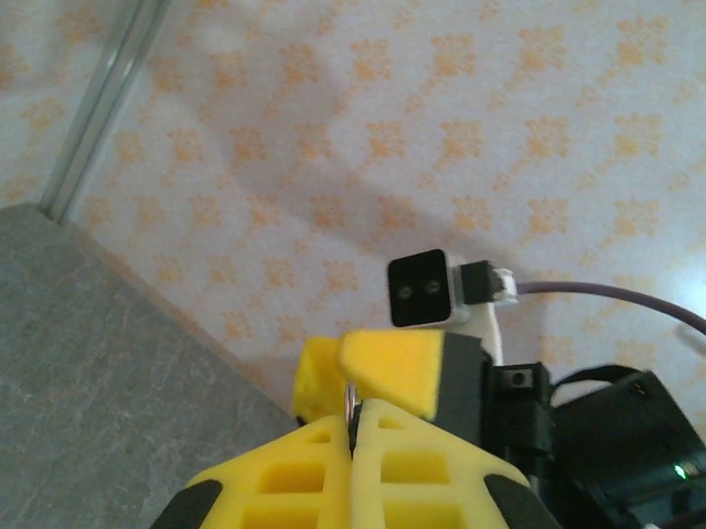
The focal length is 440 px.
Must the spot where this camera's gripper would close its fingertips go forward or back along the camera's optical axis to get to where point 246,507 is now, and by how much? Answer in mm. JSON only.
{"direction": "back", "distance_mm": 36}

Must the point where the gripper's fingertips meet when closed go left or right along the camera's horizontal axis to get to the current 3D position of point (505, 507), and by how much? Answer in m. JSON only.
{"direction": "right", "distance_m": 0.019}

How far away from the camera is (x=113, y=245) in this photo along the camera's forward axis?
0.70 m

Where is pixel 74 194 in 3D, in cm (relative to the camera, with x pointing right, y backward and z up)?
(-42.5, -67.0, 11.1)

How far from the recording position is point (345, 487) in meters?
0.06

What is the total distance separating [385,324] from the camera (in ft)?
2.08

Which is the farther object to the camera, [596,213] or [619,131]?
[596,213]

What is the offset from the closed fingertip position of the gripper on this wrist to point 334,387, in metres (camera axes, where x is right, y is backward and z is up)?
(-0.006, -0.078, -0.013)

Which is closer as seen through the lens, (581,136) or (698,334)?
(581,136)

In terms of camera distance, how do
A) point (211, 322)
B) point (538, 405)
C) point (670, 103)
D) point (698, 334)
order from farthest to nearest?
point (211, 322)
point (698, 334)
point (670, 103)
point (538, 405)

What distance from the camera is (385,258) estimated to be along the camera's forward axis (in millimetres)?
598

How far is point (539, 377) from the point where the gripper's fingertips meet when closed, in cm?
13.3

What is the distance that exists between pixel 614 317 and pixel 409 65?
1.339 ft

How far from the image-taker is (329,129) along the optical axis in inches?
21.88

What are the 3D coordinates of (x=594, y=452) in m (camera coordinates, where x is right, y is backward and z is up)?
(0.128, -0.223, -0.097)

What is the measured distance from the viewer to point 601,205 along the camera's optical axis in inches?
20.08

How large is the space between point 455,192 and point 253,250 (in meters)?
0.30

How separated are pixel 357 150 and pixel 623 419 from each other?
42.4cm

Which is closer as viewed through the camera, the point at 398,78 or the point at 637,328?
the point at 398,78

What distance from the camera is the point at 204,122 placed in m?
0.59

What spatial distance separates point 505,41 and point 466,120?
9.1cm

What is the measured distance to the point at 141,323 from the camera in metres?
0.62

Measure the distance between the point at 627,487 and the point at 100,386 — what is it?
531mm

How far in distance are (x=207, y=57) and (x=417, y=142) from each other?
0.29 metres

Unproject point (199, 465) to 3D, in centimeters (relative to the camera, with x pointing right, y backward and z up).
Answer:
(-18.1, -52.4, -24.4)

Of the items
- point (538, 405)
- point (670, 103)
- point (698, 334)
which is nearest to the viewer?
point (538, 405)

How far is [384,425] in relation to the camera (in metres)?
0.08
